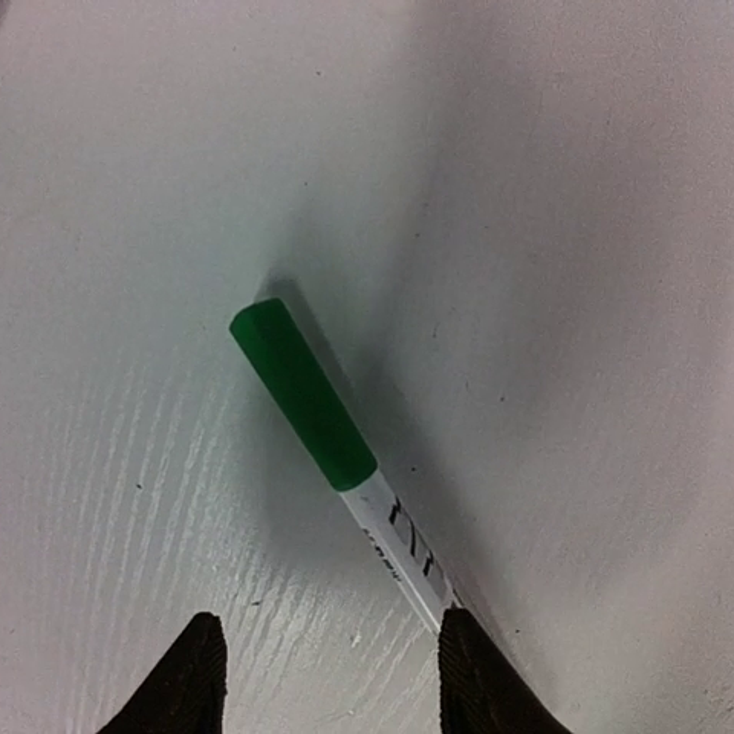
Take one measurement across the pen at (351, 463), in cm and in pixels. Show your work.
Real size ~ 1.1 cm
Opposite edges: (326, 480), (370, 452)
Apparent size = sqrt((370 - 326)**2 + (480 - 452)**2) = 52 px
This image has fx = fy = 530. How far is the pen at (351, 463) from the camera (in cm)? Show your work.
Depth = focal length * real size / apparent size = 530 * 1.1 / 52 = 11.2 cm
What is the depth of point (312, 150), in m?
0.112
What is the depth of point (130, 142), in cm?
11.6
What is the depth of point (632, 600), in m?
0.114
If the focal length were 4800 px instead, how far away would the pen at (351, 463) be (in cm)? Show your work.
Depth = focal length * real size / apparent size = 4800 * 1.1 / 52 = 101.5 cm
